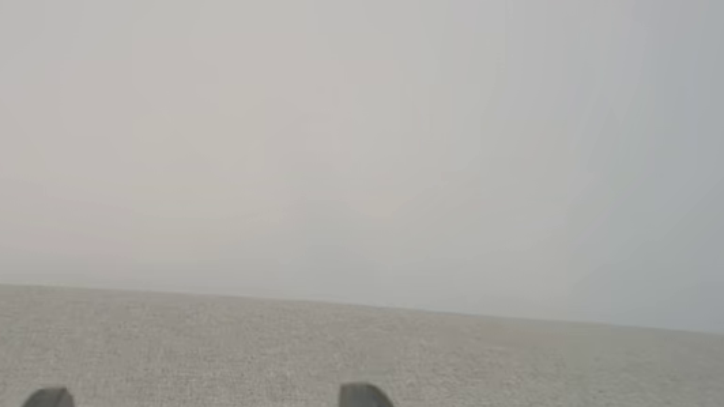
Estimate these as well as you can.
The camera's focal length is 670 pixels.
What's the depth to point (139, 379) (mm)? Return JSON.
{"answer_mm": 317}
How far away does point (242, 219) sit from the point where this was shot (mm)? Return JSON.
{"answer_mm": 608}
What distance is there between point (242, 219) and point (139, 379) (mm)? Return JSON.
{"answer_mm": 301}
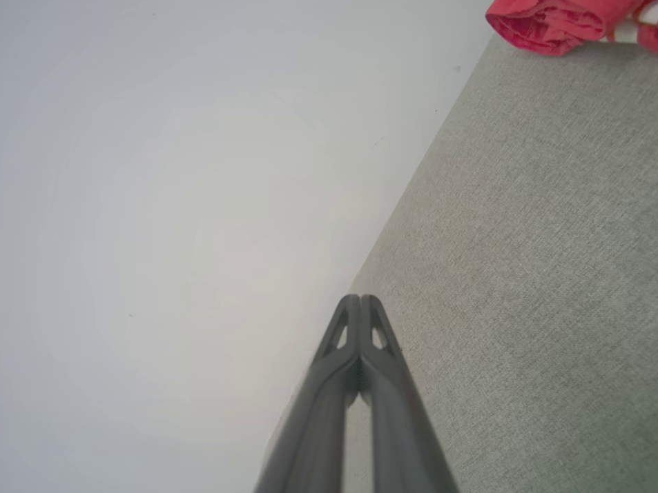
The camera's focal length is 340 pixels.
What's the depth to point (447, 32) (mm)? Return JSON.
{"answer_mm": 481}
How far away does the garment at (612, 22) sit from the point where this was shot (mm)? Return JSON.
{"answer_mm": 132}
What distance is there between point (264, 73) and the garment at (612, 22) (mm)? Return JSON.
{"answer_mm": 446}
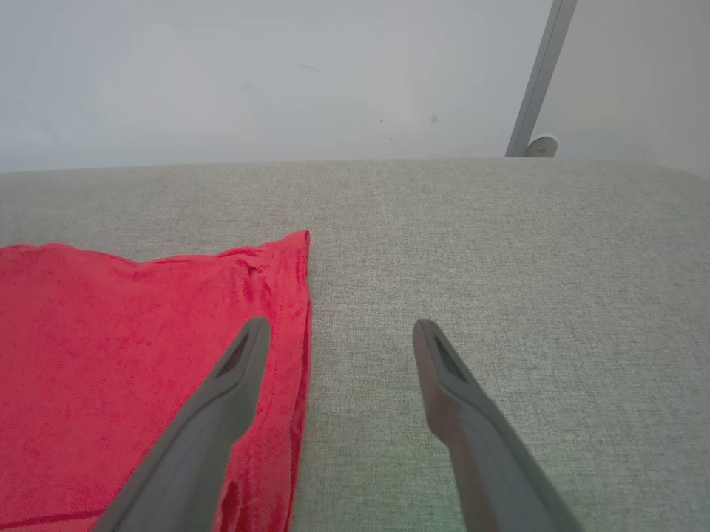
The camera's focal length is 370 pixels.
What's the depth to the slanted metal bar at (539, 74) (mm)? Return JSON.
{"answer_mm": 440}
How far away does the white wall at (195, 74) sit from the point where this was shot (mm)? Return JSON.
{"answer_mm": 405}
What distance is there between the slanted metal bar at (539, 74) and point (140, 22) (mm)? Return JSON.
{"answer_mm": 454}
